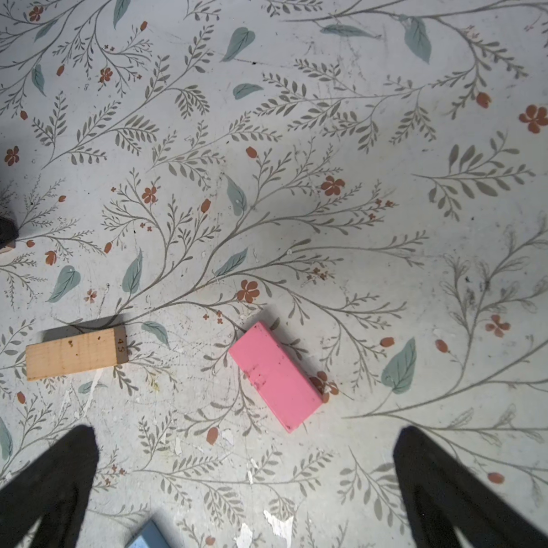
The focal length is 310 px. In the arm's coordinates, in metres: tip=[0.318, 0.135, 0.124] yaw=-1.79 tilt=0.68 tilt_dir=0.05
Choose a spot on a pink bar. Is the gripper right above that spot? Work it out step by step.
Pink bar: pixel (287, 392)
Spot straight below the gripper: (277, 384)
Error right in the picture ~ 0.006 m
Error up in the picture ~ -0.005 m
Picture right, in the arm's axes = (cos(yaw), sin(yaw)) = (cos(-1.79), sin(-1.79)) = (-0.217, -0.976)
Picture up, in the arm's axes = (-sin(yaw), cos(yaw)) = (0.976, -0.217)
Move = error right * picture right + error up * picture up = 0.006 * (-0.217, -0.976) + (-0.005) * (0.976, -0.217) = (-0.006, -0.005) m
Goal = tip + move = (0.318, 0.135) + (-0.006, -0.005) = (0.312, 0.130) m
Length of the move = sqrt((-0.006)**2 + (-0.005)**2) = 0.008 m
Lined up (within 0.02 m)? 0.008 < 0.02, so yes
